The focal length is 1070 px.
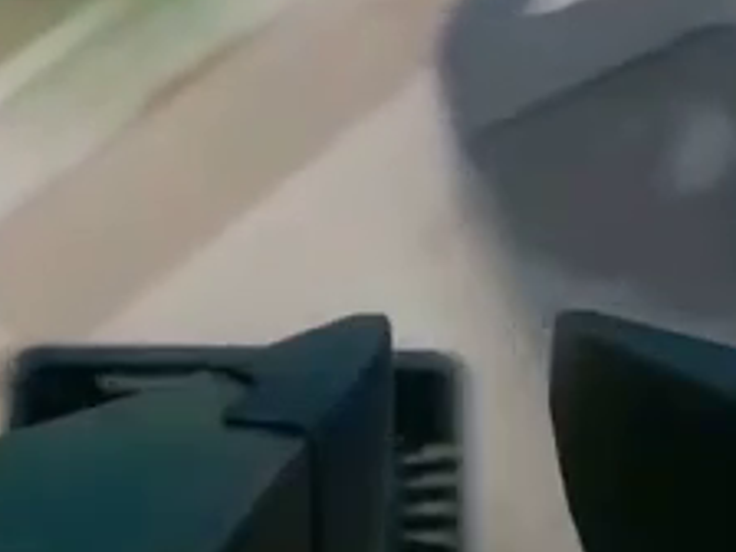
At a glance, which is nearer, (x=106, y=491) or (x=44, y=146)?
(x=106, y=491)

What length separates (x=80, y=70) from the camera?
343mm

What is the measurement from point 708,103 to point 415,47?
9.6 centimetres

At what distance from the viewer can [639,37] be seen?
33.9 centimetres

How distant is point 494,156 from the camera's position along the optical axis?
33.5 cm

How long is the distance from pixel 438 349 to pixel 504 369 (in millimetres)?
20

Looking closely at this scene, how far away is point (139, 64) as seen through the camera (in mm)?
343

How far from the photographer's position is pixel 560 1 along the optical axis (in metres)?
0.321

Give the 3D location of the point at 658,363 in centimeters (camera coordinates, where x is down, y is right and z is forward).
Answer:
(0.6, 2.2, 8.1)

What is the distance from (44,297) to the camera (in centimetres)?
32.1

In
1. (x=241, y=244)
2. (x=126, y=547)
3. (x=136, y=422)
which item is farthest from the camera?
(x=241, y=244)

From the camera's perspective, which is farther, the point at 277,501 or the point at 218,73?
the point at 218,73

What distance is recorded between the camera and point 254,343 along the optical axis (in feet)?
1.045

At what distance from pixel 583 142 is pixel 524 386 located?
0.262ft

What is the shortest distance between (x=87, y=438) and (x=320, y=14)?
0.301 m

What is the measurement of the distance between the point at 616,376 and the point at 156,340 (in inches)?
9.61

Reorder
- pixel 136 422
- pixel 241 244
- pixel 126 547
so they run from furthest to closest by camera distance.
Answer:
pixel 241 244
pixel 136 422
pixel 126 547

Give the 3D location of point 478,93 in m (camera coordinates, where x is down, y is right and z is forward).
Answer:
(-0.058, 0.035, 0.334)

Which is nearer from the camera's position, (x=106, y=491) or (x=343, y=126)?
(x=106, y=491)

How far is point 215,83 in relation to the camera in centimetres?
34.2

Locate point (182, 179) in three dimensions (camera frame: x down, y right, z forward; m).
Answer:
(-0.031, -0.058, 0.332)

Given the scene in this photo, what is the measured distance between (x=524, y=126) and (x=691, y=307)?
0.249 feet

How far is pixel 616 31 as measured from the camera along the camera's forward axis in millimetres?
336
